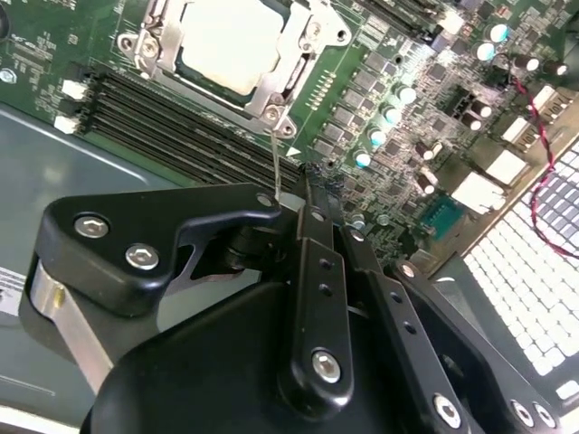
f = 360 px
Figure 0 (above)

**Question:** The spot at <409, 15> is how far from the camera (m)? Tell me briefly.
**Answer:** Roughly 0.17 m from the viewpoint.

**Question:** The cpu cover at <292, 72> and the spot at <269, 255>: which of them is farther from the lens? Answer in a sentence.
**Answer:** The more distant is the cpu cover at <292, 72>.

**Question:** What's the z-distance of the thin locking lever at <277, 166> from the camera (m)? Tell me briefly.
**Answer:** Roughly 0.21 m.

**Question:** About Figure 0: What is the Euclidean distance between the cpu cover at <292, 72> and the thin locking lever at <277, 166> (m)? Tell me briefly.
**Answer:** Estimated: 0.05 m.

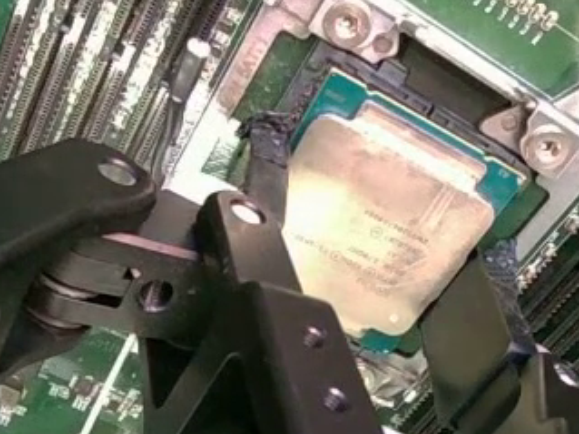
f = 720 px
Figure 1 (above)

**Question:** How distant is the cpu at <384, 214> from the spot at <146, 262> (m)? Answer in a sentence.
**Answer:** That's roughly 0.06 m.

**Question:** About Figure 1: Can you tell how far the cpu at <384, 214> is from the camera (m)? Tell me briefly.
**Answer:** Roughly 0.14 m from the viewpoint.

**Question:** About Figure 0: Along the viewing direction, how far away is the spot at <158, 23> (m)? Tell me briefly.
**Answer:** 0.17 m, roughly.

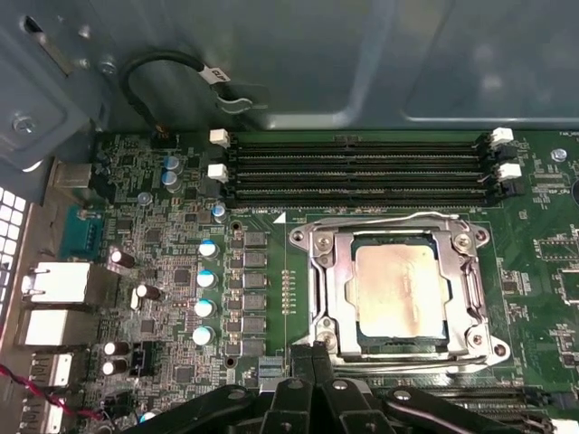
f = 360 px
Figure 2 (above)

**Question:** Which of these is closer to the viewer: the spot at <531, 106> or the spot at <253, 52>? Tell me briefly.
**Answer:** The spot at <253, 52>, by the look of it.

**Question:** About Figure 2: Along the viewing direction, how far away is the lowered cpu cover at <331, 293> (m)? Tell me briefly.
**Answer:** Approximately 0.17 m.

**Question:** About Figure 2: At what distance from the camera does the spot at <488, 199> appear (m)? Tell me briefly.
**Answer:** 0.18 m, roughly.

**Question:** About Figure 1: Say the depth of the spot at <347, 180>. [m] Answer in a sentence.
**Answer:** It's about 0.14 m away.

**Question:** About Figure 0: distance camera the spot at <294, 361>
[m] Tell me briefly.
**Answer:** 0.06 m from the camera.

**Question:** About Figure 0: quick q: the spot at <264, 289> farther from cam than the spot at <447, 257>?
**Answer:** No.

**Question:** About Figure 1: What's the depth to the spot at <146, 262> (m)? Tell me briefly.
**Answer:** Maybe 0.10 m.

